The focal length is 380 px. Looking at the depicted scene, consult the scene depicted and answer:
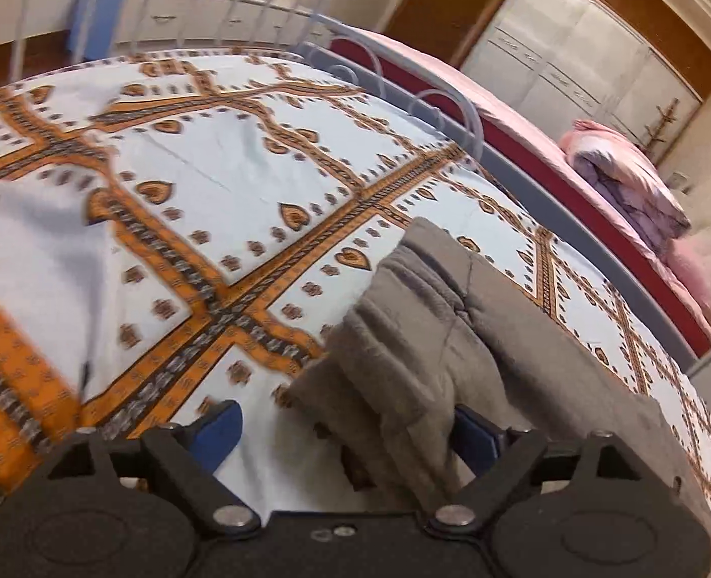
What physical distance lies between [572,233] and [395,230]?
96.5 cm

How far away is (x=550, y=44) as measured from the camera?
8.687 feet

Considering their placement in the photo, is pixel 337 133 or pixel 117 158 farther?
pixel 337 133

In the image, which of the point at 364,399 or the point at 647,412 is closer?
the point at 364,399

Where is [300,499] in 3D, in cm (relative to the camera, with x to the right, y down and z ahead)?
(-2.2, 8.3, 13.3)

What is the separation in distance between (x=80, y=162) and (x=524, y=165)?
1.157 meters

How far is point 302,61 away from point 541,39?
3.380 m

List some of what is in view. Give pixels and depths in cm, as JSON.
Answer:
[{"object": "bed sheet", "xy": [151, 218], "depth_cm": 19.3}]

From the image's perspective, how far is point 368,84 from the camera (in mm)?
665

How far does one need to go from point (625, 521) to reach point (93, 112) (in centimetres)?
37.6

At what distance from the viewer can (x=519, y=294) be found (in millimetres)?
245

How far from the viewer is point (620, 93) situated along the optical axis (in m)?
2.568

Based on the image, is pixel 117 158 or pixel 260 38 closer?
pixel 117 158

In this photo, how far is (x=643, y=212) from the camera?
108.5 cm

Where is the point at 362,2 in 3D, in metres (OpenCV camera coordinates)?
(0.090, -2.744, 2.830)

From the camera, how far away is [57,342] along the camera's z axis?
0.399 feet

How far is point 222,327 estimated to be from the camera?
0.177 meters

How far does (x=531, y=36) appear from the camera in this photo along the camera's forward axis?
2.680 metres
